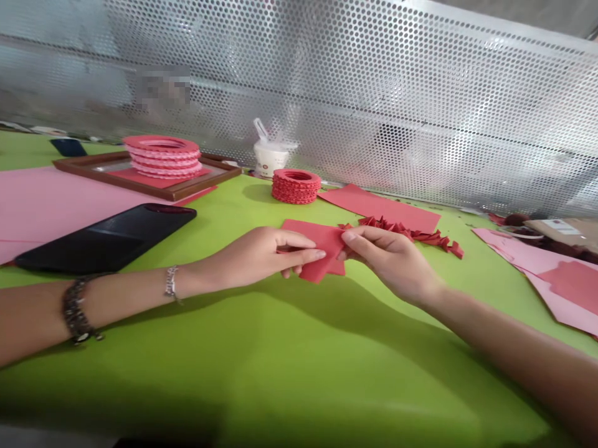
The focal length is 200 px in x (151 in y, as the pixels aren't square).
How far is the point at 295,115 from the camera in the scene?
1400 millimetres

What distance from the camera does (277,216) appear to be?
1.244 ft

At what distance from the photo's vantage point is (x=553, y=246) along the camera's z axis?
429mm

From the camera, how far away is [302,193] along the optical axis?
43.3 cm

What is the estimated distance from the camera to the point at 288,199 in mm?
443

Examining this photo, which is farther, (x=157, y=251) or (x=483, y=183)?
(x=483, y=183)

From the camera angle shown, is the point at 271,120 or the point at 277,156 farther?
the point at 271,120

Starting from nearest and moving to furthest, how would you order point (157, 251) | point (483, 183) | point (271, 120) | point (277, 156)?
1. point (157, 251)
2. point (277, 156)
3. point (483, 183)
4. point (271, 120)

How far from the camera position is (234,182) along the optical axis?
1.677ft

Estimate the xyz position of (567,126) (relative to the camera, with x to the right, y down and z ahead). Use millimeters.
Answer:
(2068, -993, 1308)

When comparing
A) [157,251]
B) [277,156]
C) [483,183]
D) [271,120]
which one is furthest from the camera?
[271,120]

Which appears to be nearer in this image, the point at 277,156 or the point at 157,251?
the point at 157,251

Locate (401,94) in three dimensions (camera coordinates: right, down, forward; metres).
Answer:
(0.697, -1.167, 1.268)

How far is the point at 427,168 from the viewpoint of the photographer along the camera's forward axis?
1131 mm

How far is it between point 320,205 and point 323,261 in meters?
0.290

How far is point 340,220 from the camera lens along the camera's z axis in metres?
0.410

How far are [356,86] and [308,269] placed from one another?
165.2cm

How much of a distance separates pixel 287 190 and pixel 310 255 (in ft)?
0.901

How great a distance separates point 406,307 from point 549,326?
0.189 metres

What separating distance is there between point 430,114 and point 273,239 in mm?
1862

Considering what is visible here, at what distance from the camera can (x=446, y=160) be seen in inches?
46.29

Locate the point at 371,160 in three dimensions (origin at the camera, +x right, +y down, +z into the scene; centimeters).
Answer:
(48.4, -56.0, 125.9)

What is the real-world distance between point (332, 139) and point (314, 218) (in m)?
1.403
